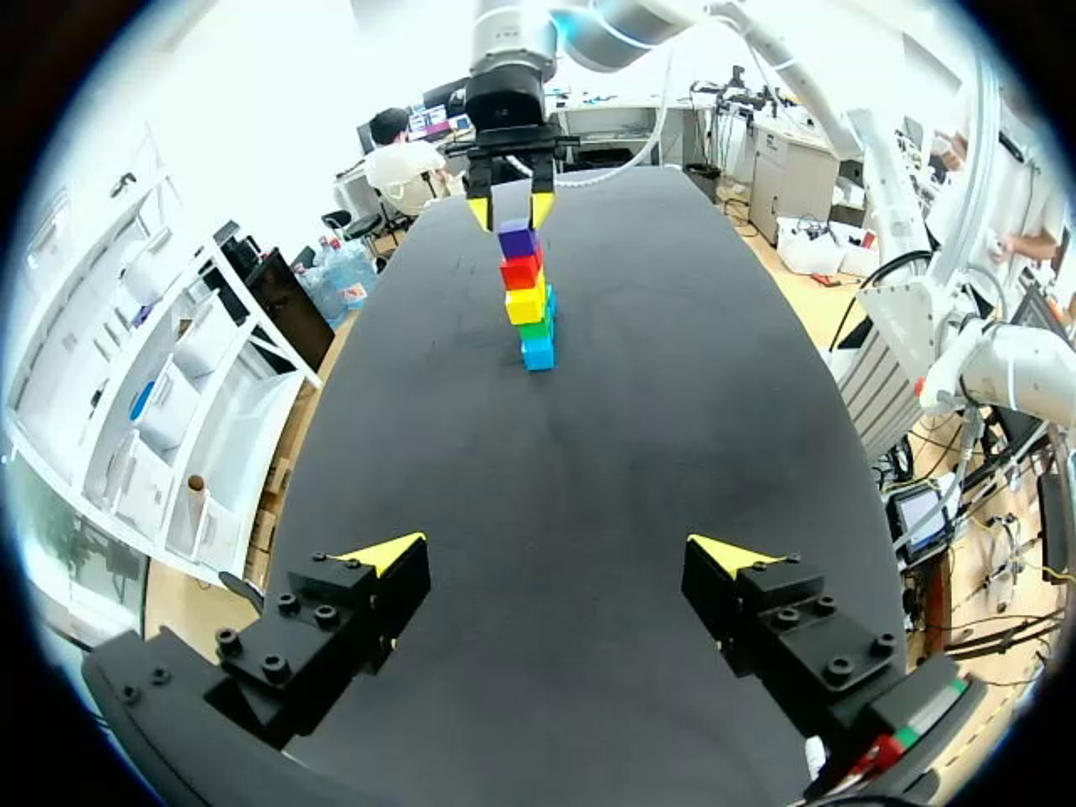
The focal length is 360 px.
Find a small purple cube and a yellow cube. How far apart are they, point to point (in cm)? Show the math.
Small purple cube: pixel (516, 236), depth ≈ 31.0 cm
Yellow cube: pixel (525, 303), depth ≈ 34.0 cm
Offset across the image ≈ 6.1 cm
Depth offset = 34.0 - 31.0 = 3.0 cm
Distance = sqrt(offset across the image^2 + depth offset^2) = sqrt(6.1^2 + 3.0^2) = 6.8 cm
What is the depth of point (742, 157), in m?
1.764
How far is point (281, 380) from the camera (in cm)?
147.9
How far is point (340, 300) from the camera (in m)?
1.911
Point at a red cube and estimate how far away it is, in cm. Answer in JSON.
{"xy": [516, 269], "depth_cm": 32.6}
